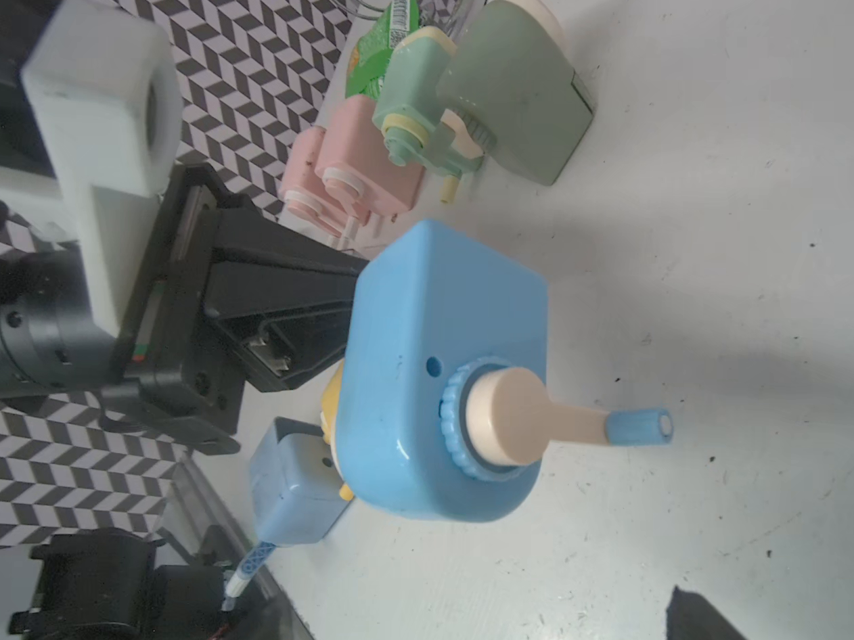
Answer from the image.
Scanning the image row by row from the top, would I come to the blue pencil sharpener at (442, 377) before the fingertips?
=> yes
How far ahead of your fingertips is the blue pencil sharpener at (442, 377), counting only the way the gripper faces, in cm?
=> 4.6
